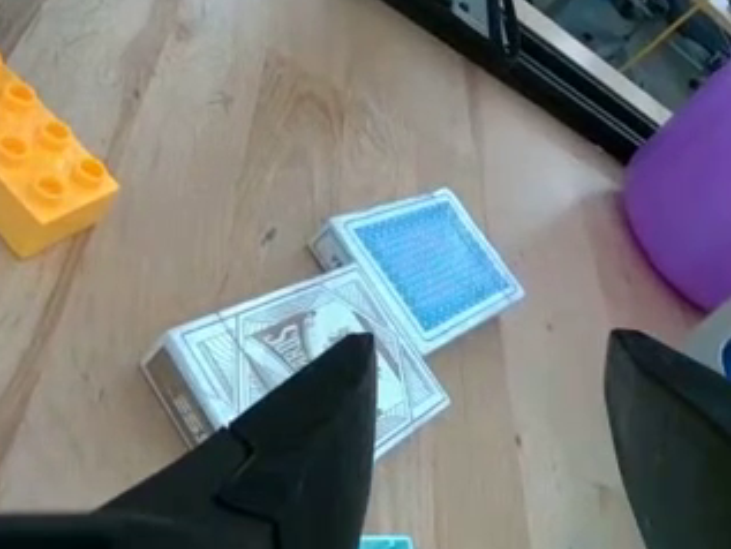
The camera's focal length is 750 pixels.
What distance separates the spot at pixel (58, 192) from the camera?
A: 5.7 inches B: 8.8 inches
B
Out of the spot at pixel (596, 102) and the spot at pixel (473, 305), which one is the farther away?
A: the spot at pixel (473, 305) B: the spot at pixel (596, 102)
B
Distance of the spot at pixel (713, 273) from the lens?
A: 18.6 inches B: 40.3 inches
A
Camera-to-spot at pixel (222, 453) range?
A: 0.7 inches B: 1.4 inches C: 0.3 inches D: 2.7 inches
D
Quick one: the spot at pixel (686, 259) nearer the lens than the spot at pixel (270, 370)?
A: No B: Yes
A
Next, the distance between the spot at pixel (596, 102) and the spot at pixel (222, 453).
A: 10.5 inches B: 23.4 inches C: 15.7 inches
B
